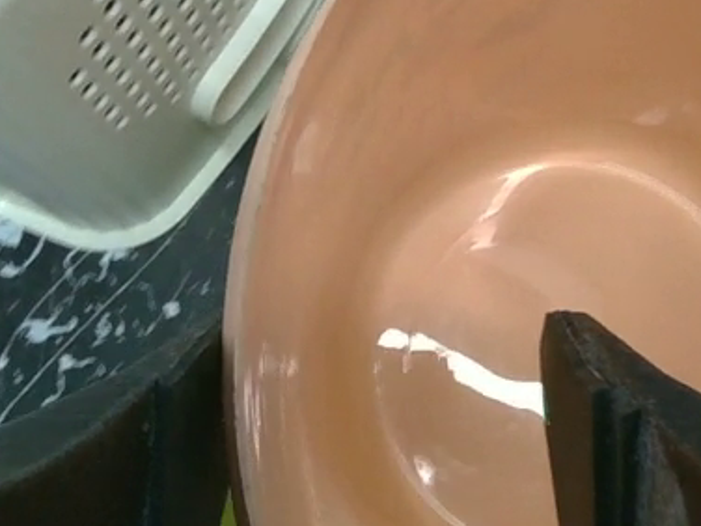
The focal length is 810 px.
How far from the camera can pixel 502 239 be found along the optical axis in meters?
0.245

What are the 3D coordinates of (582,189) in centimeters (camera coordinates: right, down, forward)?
(7.3, -2.3, 24.7)

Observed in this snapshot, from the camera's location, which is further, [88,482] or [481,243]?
[481,243]

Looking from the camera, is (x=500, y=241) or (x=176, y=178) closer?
(x=500, y=241)

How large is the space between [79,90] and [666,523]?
0.217 meters

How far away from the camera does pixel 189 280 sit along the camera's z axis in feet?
1.212

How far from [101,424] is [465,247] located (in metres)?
0.165

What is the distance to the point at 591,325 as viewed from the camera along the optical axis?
0.129m

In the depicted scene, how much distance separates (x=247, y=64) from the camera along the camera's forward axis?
328mm

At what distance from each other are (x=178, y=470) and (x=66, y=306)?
0.924 feet

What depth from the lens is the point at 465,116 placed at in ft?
0.697

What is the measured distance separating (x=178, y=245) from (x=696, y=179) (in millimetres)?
225

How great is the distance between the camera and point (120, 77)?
0.262m

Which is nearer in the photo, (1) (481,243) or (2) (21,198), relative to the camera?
(1) (481,243)

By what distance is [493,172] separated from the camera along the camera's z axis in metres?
0.240

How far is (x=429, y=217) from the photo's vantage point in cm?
23.5

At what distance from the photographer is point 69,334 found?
0.367 meters

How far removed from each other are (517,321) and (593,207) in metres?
0.044

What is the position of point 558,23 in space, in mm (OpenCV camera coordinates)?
(53, -61, 200)

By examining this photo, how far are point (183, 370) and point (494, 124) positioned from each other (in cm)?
14.0

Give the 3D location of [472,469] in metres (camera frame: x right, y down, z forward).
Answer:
(0.035, 0.059, 0.230)

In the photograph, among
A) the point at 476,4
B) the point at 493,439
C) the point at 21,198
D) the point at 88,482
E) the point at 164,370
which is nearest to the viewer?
the point at 88,482

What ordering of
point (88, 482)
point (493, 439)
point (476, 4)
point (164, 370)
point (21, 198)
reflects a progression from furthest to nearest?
1. point (21, 198)
2. point (493, 439)
3. point (476, 4)
4. point (164, 370)
5. point (88, 482)
